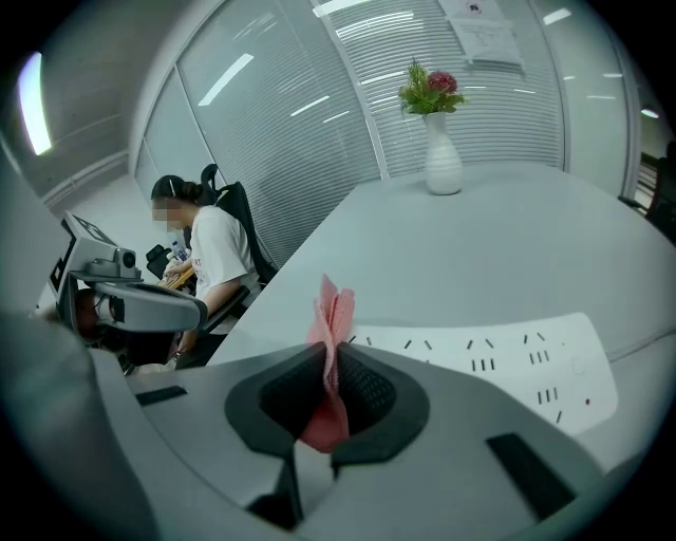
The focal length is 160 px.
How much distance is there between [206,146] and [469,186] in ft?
5.696

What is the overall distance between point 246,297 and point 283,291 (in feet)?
1.651

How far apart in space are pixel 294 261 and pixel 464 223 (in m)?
0.332

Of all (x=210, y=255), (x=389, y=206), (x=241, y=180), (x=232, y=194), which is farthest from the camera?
(x=241, y=180)

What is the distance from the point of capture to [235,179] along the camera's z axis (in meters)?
1.041

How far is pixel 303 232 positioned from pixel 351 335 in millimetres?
1094

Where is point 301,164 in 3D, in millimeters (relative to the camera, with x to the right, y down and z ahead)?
(-201, -597, 843)

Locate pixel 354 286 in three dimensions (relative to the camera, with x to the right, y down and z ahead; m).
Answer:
(0.024, 0.028, 0.205)

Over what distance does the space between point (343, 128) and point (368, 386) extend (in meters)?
0.957

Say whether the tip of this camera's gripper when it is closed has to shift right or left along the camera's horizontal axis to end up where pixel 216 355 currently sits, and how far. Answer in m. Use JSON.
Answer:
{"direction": "left", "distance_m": 0.167}

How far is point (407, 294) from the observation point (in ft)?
0.543

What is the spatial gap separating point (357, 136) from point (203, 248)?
0.894 metres

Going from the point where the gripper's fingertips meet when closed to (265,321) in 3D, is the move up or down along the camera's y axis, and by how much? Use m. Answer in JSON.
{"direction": "down", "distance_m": 0.027}

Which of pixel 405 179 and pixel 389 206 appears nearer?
pixel 389 206

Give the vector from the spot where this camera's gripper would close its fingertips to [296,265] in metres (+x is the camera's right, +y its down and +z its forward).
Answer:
(-0.071, -0.052, 0.203)

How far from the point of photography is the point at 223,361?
0.167 metres

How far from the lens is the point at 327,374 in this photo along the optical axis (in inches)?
3.90

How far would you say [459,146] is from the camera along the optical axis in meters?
0.518

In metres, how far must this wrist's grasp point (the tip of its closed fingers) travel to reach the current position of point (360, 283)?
0.111

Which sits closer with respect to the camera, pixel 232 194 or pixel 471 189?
pixel 471 189

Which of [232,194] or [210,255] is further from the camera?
[232,194]

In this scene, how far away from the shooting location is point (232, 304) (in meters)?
0.540

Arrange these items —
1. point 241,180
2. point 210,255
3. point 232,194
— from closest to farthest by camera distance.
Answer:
point 210,255
point 232,194
point 241,180

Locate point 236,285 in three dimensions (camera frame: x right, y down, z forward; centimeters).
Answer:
(-41.1, 8.6, 59.4)

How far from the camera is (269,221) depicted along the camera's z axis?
1.190 metres

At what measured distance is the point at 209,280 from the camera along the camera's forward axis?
1.941ft

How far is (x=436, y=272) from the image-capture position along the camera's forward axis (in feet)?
0.568
